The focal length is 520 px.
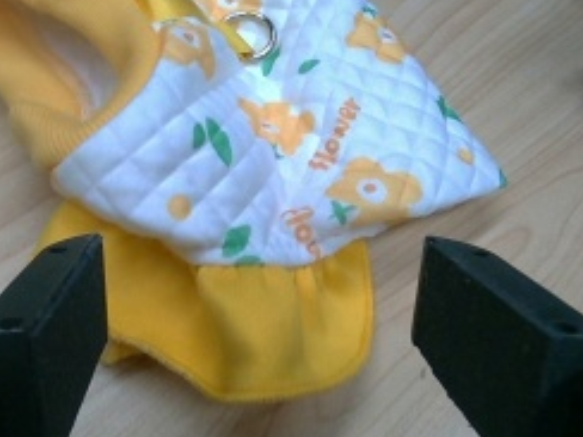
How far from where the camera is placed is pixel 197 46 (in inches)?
6.14

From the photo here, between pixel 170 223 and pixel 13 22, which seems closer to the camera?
pixel 170 223

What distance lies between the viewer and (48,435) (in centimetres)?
6.3

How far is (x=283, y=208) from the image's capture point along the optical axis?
157mm

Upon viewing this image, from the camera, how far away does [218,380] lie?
127mm

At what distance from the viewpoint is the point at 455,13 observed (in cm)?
26.4

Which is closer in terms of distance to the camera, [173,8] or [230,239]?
[230,239]

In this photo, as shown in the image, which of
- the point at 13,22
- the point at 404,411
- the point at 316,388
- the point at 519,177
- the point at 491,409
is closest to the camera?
the point at 491,409

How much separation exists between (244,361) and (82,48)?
0.13 metres

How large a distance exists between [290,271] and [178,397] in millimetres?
48

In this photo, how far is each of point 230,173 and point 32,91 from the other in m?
0.08

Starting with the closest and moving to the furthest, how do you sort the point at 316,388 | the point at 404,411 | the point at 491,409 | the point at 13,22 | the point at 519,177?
the point at 491,409 < the point at 316,388 < the point at 404,411 < the point at 13,22 < the point at 519,177

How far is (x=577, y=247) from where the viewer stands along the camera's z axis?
19.8cm

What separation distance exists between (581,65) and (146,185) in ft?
0.71

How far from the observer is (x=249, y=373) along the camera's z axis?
0.387 feet

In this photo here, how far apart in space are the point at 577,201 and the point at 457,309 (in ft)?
0.49

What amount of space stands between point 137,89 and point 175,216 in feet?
0.12

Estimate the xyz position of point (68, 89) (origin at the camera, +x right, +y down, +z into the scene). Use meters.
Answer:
(-0.081, -0.047, 0.180)

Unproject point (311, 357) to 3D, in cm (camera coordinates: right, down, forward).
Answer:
(0.5, 3.5, 13.2)

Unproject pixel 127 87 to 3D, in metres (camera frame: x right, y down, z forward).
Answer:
(-0.044, -0.036, 0.137)

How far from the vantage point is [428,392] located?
15.7 centimetres

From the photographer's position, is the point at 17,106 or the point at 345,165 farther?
the point at 345,165

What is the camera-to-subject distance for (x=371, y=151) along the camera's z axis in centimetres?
16.9
